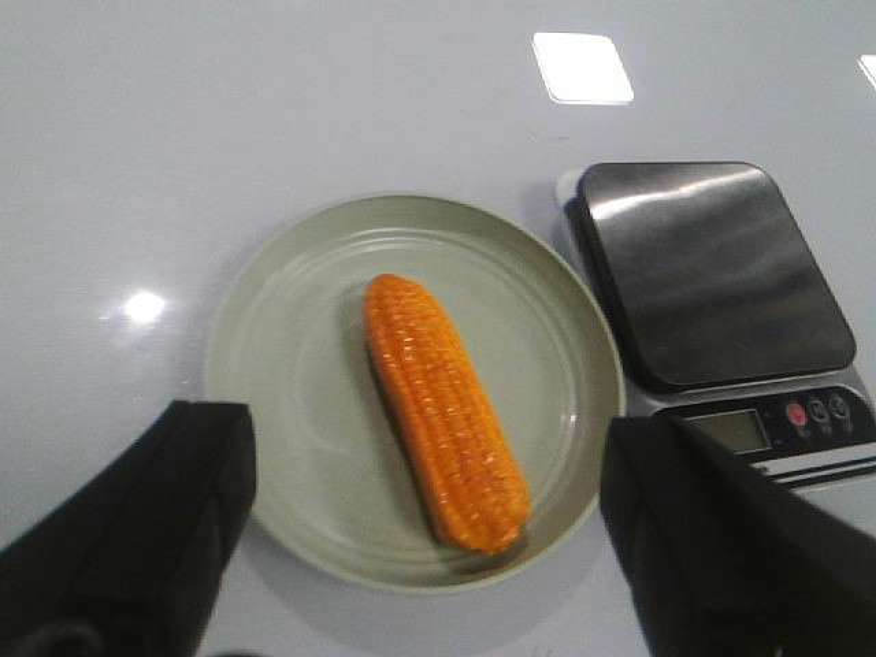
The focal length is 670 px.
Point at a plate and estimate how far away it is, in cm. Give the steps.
Position in the image: (288, 352)
Edge pixels: (344, 202), (494, 580)
Span in the image = √((494 − 344)² + (580 − 202)²) = 407 px
Actual span ≈ 19.1 cm
Distance from the camera = focal length × actual span / span in the image = 670 × 19.1 / 407 = 31.4 cm
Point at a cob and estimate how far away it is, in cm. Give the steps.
Position in the image: (472, 486)
Edge pixels: (393, 274), (496, 551)
Span in the image = √((496 − 393)² + (551 − 274)²) = 296 px
Actual span ≈ 13.2 cm
Distance from the camera = focal length × actual span / span in the image = 670 × 13.2 / 296 = 29.9 cm
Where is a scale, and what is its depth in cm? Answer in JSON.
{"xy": [734, 338], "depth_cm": 34.7}
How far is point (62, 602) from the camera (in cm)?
6.8
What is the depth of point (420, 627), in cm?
28.0
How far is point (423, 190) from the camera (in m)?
0.40
